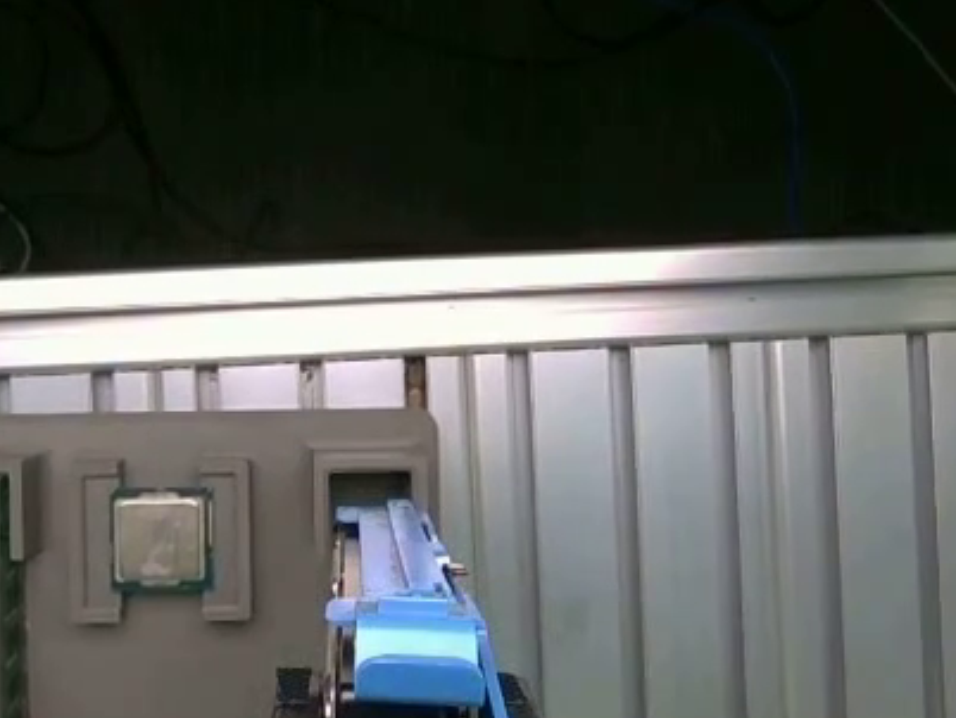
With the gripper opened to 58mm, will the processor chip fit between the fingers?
yes
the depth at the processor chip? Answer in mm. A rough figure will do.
The camera is 339mm from the processor chip.
